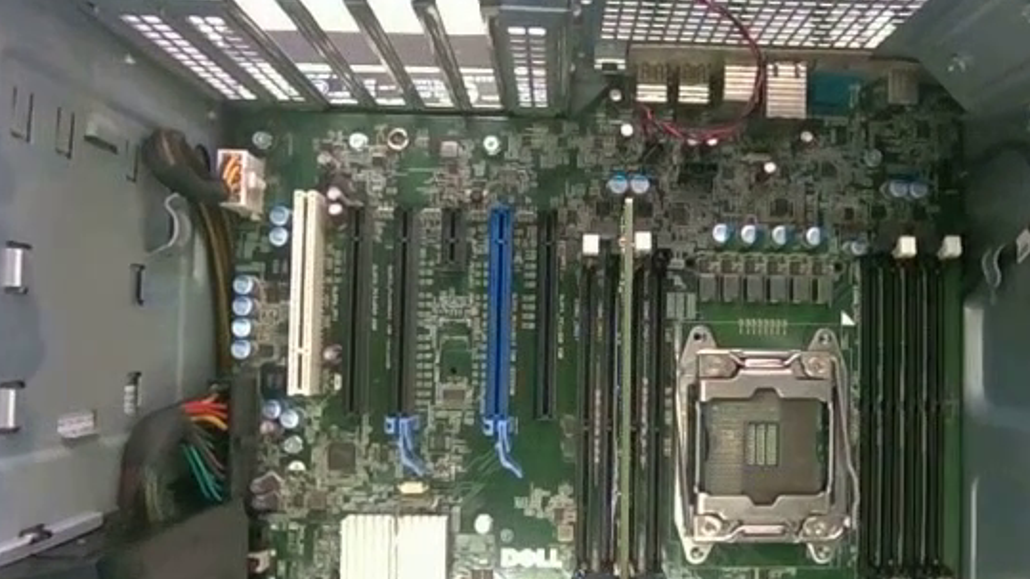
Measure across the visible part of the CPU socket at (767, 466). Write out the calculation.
Physical span ≈ 8.3 cm
Edge pixels: (767, 350), (767, 541)
Span in pixels = 541 - 350 = 191 px
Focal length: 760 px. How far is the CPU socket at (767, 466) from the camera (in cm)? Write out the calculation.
Depth = focal length × physical span / span in pixels = 760 × 8.3 / 191 = 33.0 cm
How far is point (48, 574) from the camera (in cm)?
19.6
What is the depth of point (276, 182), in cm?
32.9
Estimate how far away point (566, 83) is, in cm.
29.7
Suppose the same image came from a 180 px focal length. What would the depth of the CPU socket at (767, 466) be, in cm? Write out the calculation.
Depth = focal length × physical span / span in pixels = 180 × 8.3 / 191 = 7.8 cm
